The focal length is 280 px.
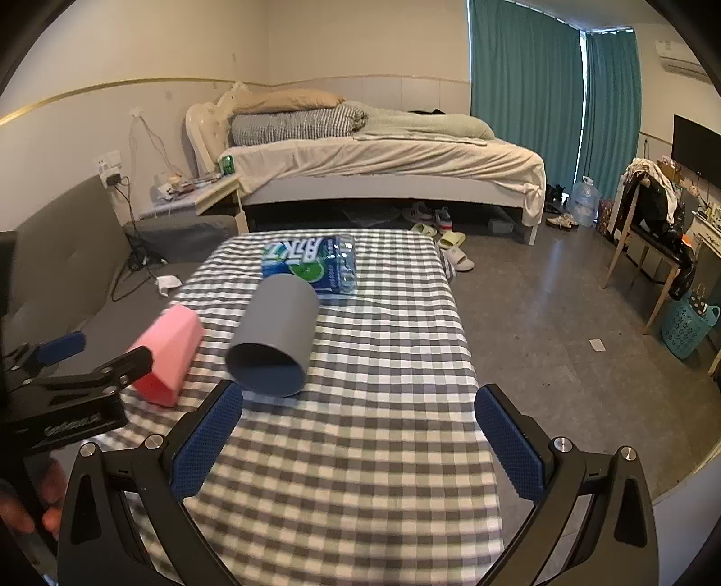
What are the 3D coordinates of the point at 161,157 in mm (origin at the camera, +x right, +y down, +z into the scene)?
(-1077, -790, 1060)

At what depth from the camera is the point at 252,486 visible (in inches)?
6.40

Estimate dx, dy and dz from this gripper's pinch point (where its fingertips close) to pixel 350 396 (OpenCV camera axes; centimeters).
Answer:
(-0.9, 4.4, 10.0)

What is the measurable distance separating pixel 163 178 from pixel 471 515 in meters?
1.58

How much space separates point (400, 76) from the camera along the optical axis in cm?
211.9

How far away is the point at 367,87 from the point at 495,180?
6.172ft

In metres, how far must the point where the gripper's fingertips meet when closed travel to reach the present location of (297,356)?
0.09

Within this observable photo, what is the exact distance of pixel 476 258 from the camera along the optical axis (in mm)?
1400

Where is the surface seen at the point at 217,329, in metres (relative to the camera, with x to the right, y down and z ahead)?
(-0.169, 0.031, 0.296)

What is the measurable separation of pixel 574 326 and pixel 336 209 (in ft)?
5.35

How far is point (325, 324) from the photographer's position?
0.30 metres

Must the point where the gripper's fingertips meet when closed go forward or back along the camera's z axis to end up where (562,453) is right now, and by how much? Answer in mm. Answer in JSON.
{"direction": "back", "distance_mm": 72}

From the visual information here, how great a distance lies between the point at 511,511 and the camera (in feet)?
1.54

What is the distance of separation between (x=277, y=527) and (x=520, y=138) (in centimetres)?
356.2

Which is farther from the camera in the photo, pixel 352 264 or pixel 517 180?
pixel 517 180

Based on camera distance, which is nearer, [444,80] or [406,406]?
[406,406]

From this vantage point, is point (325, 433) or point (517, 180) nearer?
point (325, 433)

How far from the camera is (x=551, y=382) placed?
76.9cm

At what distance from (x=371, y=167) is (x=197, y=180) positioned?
3.094 feet

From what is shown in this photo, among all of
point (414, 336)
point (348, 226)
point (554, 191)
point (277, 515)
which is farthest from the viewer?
point (554, 191)

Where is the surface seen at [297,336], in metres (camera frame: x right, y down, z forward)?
(-0.049, 0.027, 0.214)

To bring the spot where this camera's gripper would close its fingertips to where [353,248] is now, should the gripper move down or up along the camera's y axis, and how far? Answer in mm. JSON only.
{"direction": "up", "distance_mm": 98}

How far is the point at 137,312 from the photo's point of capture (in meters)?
0.64

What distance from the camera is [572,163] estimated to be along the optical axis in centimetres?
239.4

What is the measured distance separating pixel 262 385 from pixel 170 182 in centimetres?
139.5

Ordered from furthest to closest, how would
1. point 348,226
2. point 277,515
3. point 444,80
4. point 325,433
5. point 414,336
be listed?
point 444,80
point 348,226
point 414,336
point 325,433
point 277,515

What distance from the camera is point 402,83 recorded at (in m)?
2.17
